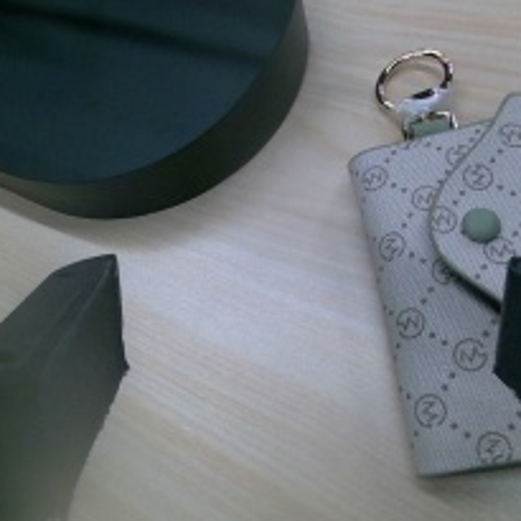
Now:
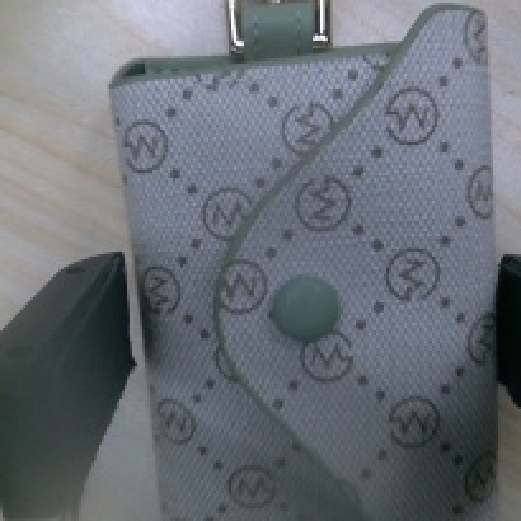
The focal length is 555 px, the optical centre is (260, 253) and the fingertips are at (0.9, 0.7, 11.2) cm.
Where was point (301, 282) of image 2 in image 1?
[476, 211]
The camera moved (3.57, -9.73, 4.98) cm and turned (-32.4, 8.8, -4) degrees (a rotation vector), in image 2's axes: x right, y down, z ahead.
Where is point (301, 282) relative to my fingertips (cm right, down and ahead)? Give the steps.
Same point in image 1: (476, 211)
Lens distortion: small
With the camera's turn undone = (476, 211) rotated by (32.4, -8.8, 4) degrees = (432, -131)
Disparity in y = -131 − 282 = -413 px
Pixels from centre = -131 − 253 = -384 px
Depth = (focal length × move down − pixels from centre × move ahead) / disparity = (555 × (-9.73) − (-384) × 4.98) / (-413) = (-5400.15 − (-1912.32)) / (-413) = -3487.83 / (-413) = 8.4 cm
Right of the camera = (x − centre x) × depth / focal length = (301 − 260) × 8.4 / 555 = 0.6 cm
Down from the camera = (y − centre y) × depth / focal length = (282 − 253) × 8.4 / 555 = 0.4 cm
Offset = (right, down, depth) − fingertips = (0.6, 0.4, 8.4) − (0.9, 0.7, 11.2) = (-0.3, -0.3, -2.8) cm
If I closed now, would that point be between the fingertips? maybe
